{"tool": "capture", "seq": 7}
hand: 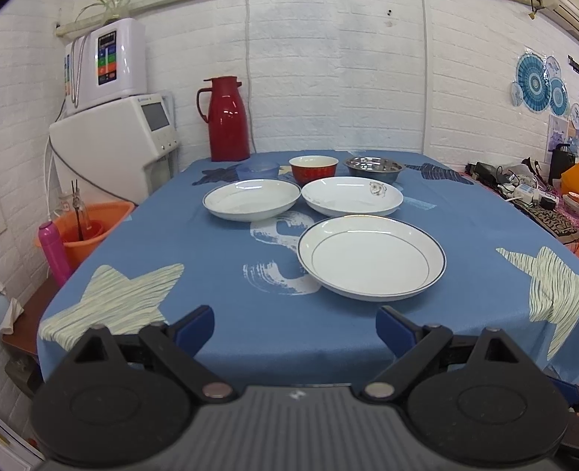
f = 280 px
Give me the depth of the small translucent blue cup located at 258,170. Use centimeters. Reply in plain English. From the lens, the small translucent blue cup located at 258,170 is about 75.8 centimetres away.
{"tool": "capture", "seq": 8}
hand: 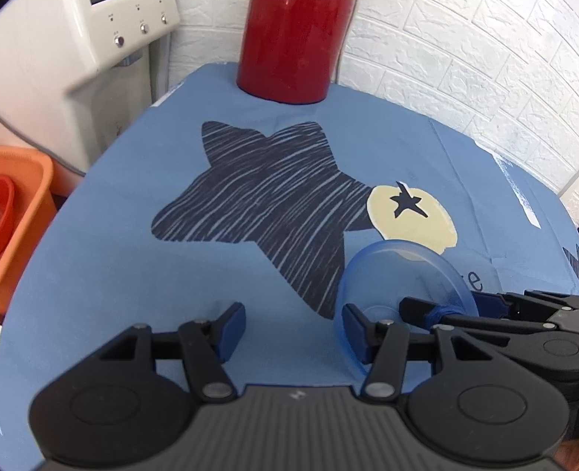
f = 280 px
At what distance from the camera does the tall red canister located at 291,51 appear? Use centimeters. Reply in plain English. In camera coordinates, the tall red canister located at 291,51 has a depth of 29.0 centimetres.
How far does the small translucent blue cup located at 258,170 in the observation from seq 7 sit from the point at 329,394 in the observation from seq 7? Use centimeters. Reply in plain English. The point at 329,394 in the observation from seq 7 and the small translucent blue cup located at 258,170 in the observation from seq 7 are 74.1 centimetres apart.
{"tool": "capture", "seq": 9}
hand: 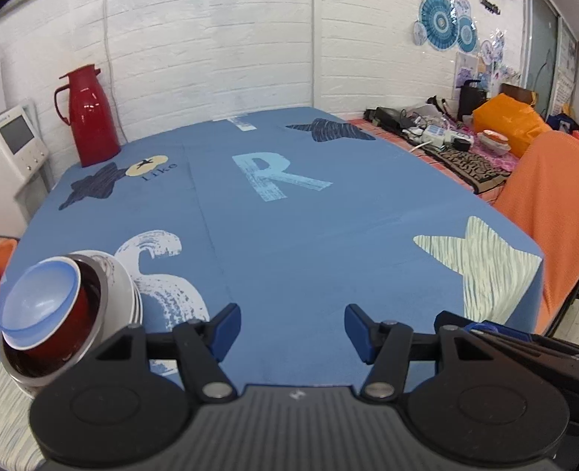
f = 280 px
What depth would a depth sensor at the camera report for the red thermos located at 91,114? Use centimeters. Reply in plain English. In camera coordinates, the red thermos located at 91,114 has a depth of 56.6 centimetres.
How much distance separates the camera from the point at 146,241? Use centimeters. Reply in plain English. From the viewpoint of this photo, the point at 146,241 is 34.8 centimetres away.
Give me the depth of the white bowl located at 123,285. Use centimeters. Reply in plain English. The camera is separated from the white bowl located at 123,285 by 23.3 centimetres.
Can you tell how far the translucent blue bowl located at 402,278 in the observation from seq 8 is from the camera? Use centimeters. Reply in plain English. The distance from the camera to the translucent blue bowl located at 402,278 in the observation from seq 8 is 19.2 centimetres.
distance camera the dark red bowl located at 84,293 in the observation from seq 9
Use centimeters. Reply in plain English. The distance between the lens and the dark red bowl located at 84,293 in the observation from seq 9 is 19.6 centimetres.
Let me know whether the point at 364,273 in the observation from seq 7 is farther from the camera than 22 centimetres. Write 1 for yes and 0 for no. 1
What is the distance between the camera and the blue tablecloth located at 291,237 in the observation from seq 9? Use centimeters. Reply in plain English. The scene depth at the blue tablecloth located at 291,237 in the observation from seq 9 is 34.5 centimetres.
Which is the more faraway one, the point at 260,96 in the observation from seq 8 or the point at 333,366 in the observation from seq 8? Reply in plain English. As for the point at 260,96 in the observation from seq 8 and the point at 333,366 in the observation from seq 8, the farther away is the point at 260,96 in the observation from seq 8.
